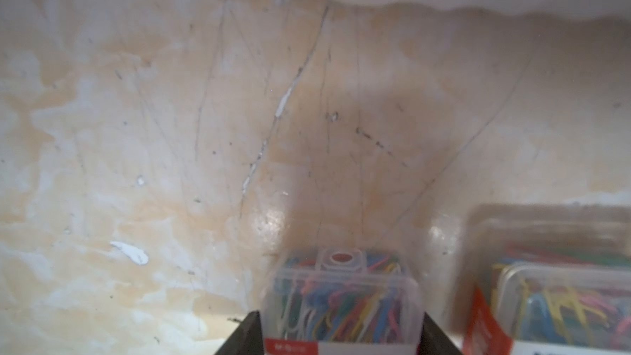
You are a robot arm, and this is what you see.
- Determine whether the box @ (572, 342) is positioned to the right of the gripper in the frame.
1: No
2: Yes
- 2
- I want to know how far the box @ (572, 342) is from the camera.
1: 23 cm
2: 11 cm
3: 16 cm
4: 7 cm
- 4
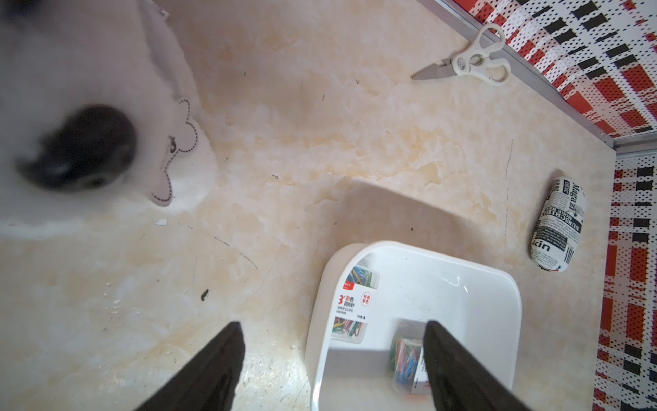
- Determine whether the black nose @ (87, 151) is positioned to the right of the gripper in the frame.
1: No
2: Yes
- 1
- I want to know how far the black nose @ (87, 151) is from the camera.
1: 9 cm
2: 3 cm
3: 5 cm
4: 17 cm
- 3
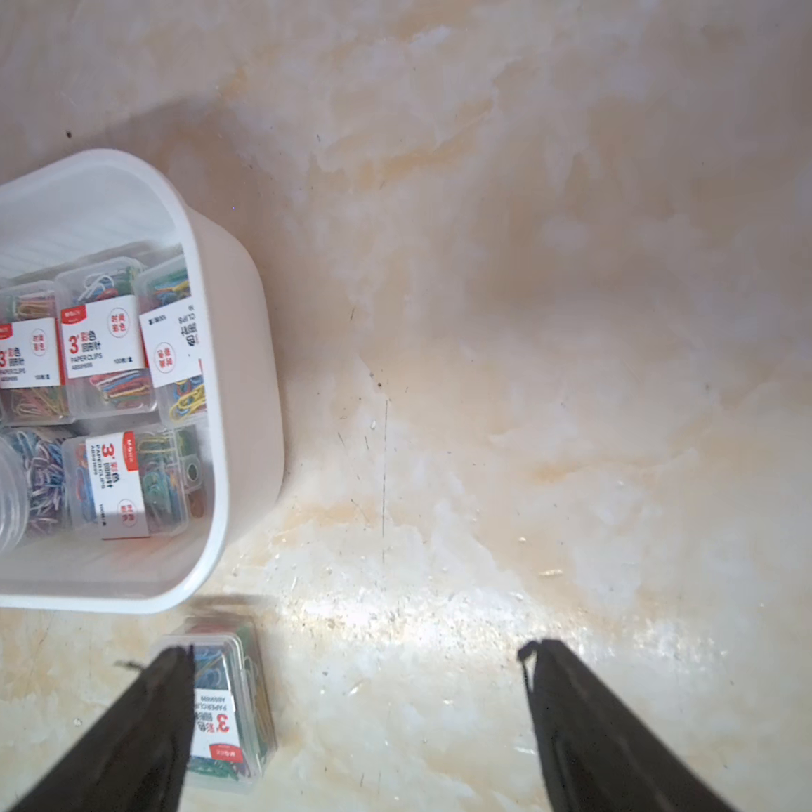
- Determine whether the white storage box @ (97, 203) is positioned to the right of the gripper in the frame.
1: No
2: Yes
- 1
- I want to know how far the white storage box @ (97, 203) is from the camera.
1: 6 cm
2: 20 cm
3: 37 cm
4: 11 cm
- 2
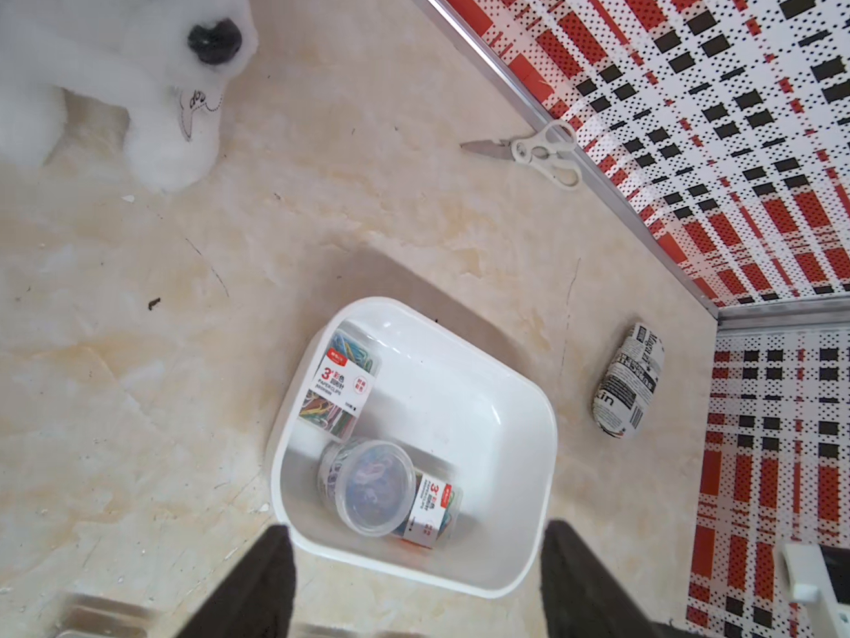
- Determine whether the white storage box @ (467, 414) is positioned to the right of the gripper in the frame.
1: No
2: Yes
- 2
- I want to know how far the white storage box @ (467, 414) is from the camera.
1: 9 cm
2: 42 cm
3: 19 cm
4: 92 cm
- 2
